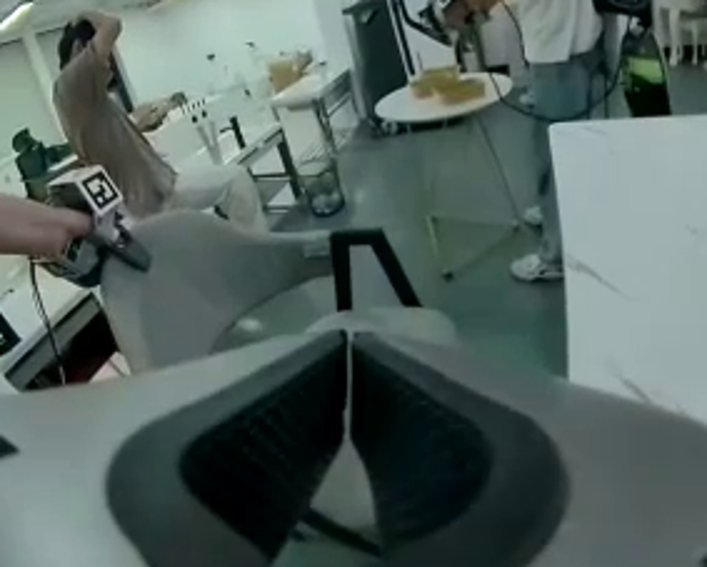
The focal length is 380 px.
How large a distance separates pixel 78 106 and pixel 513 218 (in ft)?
5.90

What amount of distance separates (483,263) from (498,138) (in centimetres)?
116.9

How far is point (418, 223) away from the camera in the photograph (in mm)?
1773

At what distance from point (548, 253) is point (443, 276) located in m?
0.40

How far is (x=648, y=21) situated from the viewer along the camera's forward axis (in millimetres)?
654

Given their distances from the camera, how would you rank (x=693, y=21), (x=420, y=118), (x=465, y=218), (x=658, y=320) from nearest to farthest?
(x=658, y=320), (x=420, y=118), (x=465, y=218), (x=693, y=21)

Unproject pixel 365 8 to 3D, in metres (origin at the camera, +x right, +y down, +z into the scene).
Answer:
(0.087, -1.831, 2.073)

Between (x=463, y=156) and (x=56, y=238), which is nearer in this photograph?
(x=56, y=238)

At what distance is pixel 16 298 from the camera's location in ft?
3.84

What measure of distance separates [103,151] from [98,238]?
952mm

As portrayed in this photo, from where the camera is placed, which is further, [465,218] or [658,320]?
[465,218]

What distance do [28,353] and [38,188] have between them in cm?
287.3

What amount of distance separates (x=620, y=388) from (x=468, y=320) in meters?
1.04

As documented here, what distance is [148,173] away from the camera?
4.350 feet

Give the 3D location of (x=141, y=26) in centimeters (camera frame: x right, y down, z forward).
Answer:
(-291.3, -317.3, 375.4)

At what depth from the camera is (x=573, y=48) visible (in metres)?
0.76

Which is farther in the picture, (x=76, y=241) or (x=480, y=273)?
(x=480, y=273)

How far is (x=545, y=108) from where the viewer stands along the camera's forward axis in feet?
3.02

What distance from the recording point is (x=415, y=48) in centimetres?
218.8

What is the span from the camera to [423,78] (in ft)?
3.93

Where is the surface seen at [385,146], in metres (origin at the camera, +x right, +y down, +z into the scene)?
(0.236, -0.959, 2.540)

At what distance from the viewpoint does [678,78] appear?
2.16 metres

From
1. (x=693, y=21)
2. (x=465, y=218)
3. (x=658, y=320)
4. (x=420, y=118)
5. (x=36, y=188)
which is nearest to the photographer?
(x=658, y=320)
